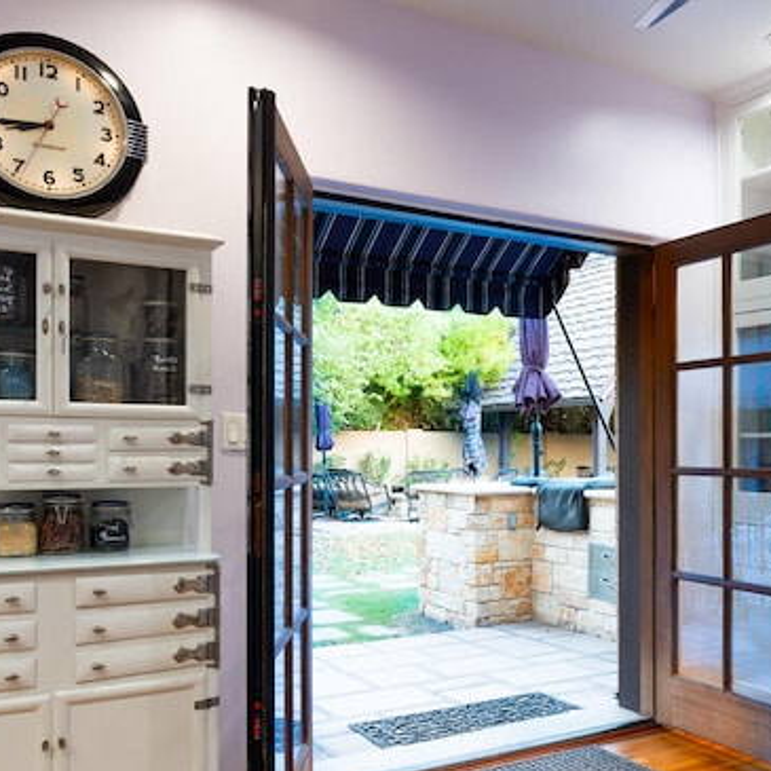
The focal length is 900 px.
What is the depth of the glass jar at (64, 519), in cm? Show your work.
Opposite edges: (62, 492), (62, 554)
Physical size ≈ 16.5 cm
Size in pixels = 554 − 492 = 62 px
Distance = focal length × physical size / size in pixels = 900 × 16.5 / 62 = 239.5 cm
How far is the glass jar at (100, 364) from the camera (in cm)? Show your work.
Opposite edges: (100, 332), (100, 403)
Physical size ≈ 18.9 cm
Size in pixels = 403 − 332 = 71 px
Distance = focal length × physical size / size in pixels = 900 × 18.9 / 71 = 239.6 cm
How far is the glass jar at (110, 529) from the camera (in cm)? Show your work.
Opposite edges: (110, 500), (110, 551)
Physical size ≈ 14.2 cm
Size in pixels = 551 − 500 = 51 px
Distance = focal length × physical size / size in pixels = 900 × 14.2 / 51 = 250.6 cm
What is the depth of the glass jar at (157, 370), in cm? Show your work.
Opposite edges: (159, 337), (159, 403)
Physical size ≈ 18.4 cm
Size in pixels = 403 − 337 = 66 px
Distance = focal length × physical size / size in pixels = 900 × 18.4 / 66 = 250.9 cm
